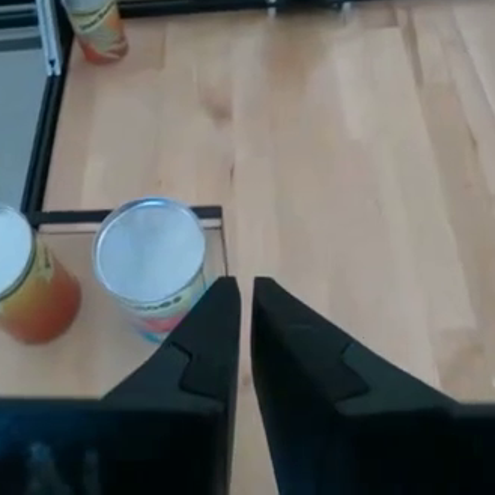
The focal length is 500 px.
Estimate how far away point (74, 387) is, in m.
0.351
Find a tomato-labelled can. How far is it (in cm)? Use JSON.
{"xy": [89, 0], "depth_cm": 62.9}
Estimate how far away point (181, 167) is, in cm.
61.3
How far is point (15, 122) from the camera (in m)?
1.761
